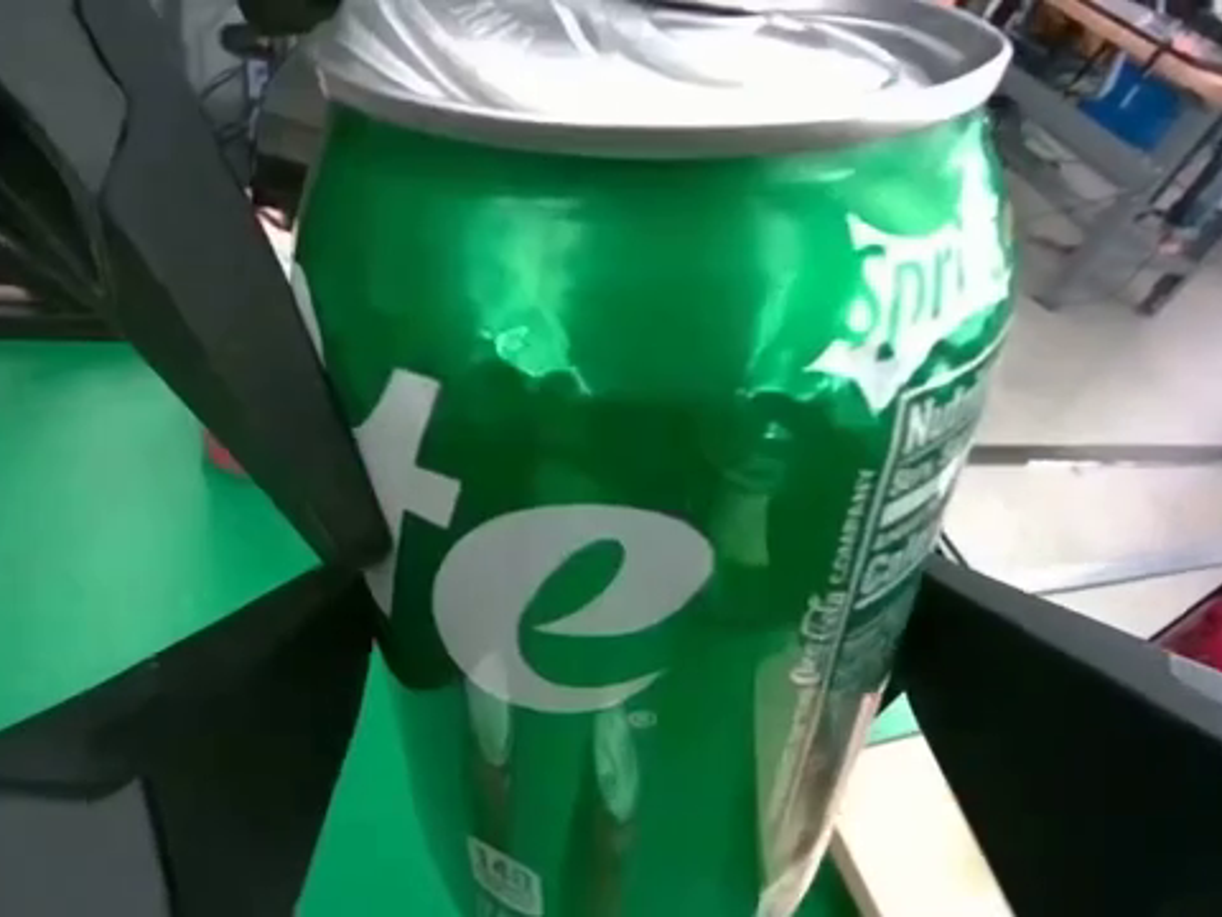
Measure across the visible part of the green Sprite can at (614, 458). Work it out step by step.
True span ~ 5.5 cm
Endpoints: (365, 458), (963, 458)
Span in the image = 963 - 365 = 598 px
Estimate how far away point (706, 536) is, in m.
0.071
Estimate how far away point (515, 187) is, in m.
0.061
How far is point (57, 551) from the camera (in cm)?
38.7
